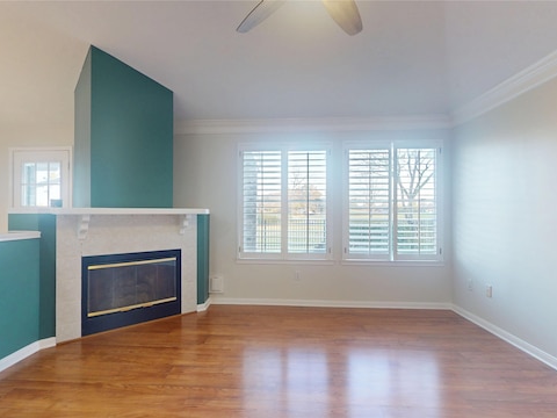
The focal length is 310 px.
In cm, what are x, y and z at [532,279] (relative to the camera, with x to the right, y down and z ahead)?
(219, 61, 287)

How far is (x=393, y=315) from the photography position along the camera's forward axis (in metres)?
3.84

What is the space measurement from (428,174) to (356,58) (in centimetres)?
186

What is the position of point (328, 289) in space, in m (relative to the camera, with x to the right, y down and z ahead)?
(0.65, 1.06, 4.18)

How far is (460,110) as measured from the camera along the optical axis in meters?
3.84

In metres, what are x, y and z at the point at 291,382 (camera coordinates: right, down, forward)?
(0.09, 1.24, 2.25)

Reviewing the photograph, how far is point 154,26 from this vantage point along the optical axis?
2683 mm

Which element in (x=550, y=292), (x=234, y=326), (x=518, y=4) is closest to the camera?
(x=518, y=4)

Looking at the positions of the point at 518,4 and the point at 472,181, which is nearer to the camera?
the point at 518,4

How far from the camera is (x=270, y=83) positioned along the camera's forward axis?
11.3 feet

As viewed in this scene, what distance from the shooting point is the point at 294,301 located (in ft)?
13.7

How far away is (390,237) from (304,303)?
1.41m

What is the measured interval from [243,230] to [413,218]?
2.22 meters

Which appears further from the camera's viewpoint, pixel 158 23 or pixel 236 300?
pixel 236 300

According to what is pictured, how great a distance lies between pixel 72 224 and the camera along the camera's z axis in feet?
9.34

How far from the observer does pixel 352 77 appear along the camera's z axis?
3335 millimetres

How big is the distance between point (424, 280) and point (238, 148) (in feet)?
9.77

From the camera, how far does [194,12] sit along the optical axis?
256 cm

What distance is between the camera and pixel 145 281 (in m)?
3.43

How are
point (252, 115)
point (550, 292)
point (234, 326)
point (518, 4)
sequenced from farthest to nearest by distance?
point (252, 115)
point (234, 326)
point (550, 292)
point (518, 4)

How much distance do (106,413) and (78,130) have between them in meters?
2.64

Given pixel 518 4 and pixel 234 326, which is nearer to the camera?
pixel 518 4

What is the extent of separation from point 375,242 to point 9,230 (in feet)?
13.1
